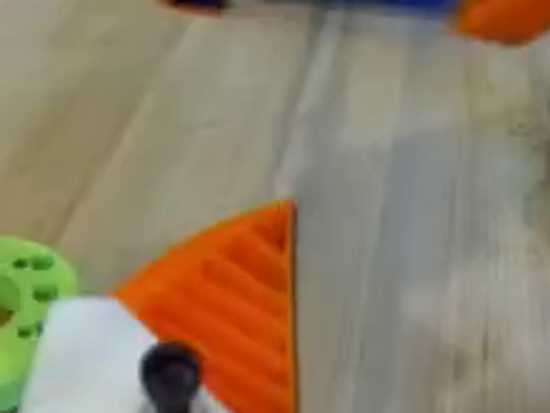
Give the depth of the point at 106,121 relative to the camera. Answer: roughly 51.0 centimeters
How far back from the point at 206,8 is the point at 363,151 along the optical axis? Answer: roughly 26.7 centimeters
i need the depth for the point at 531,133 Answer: roughly 53.0 centimeters
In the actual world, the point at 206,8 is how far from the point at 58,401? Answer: roughly 12.4 centimeters
